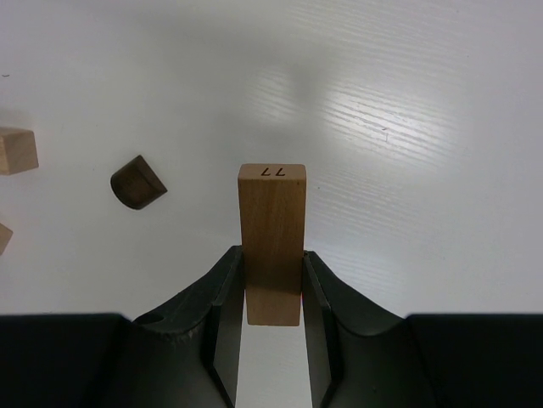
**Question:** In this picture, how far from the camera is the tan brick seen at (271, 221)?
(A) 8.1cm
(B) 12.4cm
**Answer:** B

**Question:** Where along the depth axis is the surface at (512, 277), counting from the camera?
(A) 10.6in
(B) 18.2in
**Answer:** A

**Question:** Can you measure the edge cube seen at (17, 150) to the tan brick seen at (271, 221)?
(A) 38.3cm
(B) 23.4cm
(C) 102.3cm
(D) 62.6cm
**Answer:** B

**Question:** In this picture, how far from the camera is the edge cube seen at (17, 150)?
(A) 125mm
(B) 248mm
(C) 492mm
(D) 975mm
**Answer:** B

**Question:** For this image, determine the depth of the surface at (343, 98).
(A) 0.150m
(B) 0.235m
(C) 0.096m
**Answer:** B

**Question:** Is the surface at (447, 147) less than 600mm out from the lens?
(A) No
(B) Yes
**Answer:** B

